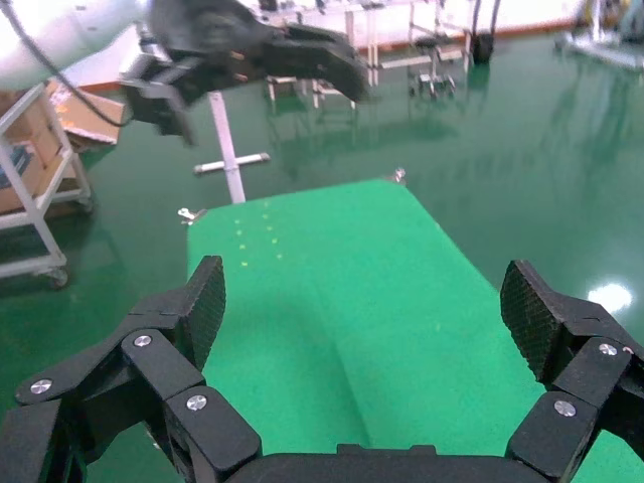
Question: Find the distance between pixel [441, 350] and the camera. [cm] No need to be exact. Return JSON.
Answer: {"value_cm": 80}

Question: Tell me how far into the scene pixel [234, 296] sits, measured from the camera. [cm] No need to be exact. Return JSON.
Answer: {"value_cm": 102}

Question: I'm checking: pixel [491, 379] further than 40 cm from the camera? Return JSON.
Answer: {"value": true}

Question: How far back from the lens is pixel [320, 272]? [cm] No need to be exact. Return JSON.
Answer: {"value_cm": 104}

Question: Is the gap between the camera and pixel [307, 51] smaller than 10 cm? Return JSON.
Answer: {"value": false}

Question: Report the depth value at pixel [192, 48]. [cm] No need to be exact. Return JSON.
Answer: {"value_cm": 34}

